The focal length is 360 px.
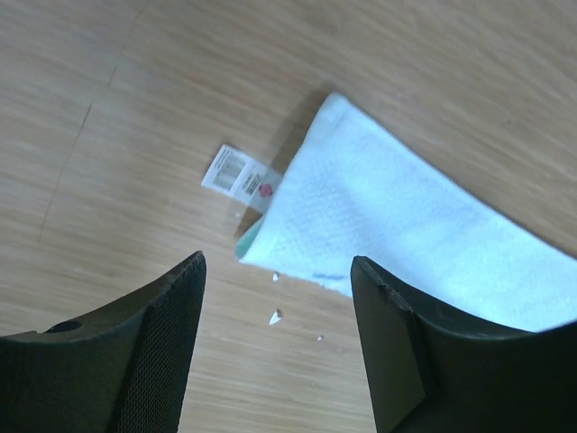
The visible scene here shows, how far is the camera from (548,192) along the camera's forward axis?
25.9 cm

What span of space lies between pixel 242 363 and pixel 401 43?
272 mm

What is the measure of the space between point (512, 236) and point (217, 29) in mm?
256

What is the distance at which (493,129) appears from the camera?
23.0cm

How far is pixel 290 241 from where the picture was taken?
9.48 inches

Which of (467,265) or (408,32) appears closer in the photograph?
(408,32)

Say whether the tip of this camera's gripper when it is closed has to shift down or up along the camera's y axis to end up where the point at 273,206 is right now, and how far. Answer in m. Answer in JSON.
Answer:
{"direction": "up", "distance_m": 0.026}

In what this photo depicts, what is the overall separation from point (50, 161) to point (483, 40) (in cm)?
26.3

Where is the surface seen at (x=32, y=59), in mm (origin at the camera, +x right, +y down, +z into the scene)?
(-133, -82, 182)

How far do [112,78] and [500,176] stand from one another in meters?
0.256

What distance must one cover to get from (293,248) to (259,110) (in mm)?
94

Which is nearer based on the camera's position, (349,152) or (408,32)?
(408,32)

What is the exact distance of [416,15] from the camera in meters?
0.193

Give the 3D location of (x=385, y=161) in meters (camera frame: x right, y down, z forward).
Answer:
(0.063, -0.037, 0.231)

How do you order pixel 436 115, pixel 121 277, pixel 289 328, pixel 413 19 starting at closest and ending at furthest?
pixel 413 19, pixel 436 115, pixel 121 277, pixel 289 328

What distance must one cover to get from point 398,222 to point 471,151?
68 mm

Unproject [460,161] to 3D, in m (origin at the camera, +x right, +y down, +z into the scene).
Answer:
(0.116, -0.039, 0.238)

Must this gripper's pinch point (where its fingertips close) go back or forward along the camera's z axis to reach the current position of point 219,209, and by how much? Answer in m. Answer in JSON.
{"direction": "forward", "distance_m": 0.086}

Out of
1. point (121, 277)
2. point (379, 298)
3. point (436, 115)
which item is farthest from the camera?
point (121, 277)

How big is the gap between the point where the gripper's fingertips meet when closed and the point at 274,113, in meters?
0.101

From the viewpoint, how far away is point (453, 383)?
0.062m

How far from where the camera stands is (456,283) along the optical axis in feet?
0.954

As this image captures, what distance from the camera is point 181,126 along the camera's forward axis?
0.207m

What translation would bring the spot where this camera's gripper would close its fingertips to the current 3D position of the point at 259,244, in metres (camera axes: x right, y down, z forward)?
(-0.017, -0.001, 0.085)

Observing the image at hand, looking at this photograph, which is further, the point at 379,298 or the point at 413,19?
the point at 413,19

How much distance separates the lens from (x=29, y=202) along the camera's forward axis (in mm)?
218

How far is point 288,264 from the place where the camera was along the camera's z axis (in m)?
0.250
